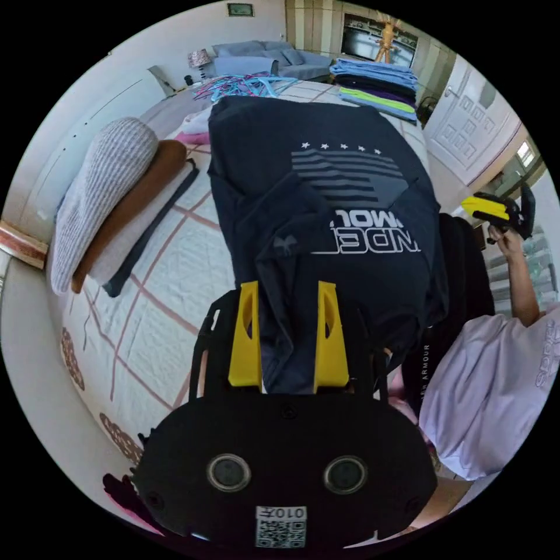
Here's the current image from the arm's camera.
depth of the point at (390, 195)
(a) 786 mm (b) 489 mm (c) 305 mm
Answer:
(c)
depth of the point at (171, 155)
(a) 768 mm (b) 1364 mm (c) 433 mm (d) 244 mm
Answer:
(d)
depth of the point at (380, 288)
(a) 268 mm (b) 149 mm
Answer:
(a)
depth of the point at (378, 309)
(a) 262 mm (b) 139 mm
Answer:
(a)
depth of the point at (150, 214)
(a) 166 mm (b) 286 mm (c) 56 mm (d) 97 mm
Answer:
(b)
depth of the point at (346, 284)
(a) 270 mm (b) 161 mm
Answer:
(a)
What's the depth of the point at (293, 321) in this frame?
(a) 156 mm (b) 265 mm (c) 54 mm (d) 92 mm
Answer:
(b)
The point at (346, 284) from the point at (378, 309), distance?
(a) 132 mm (b) 44 mm (c) 228 mm (d) 76 mm
Answer:
(d)
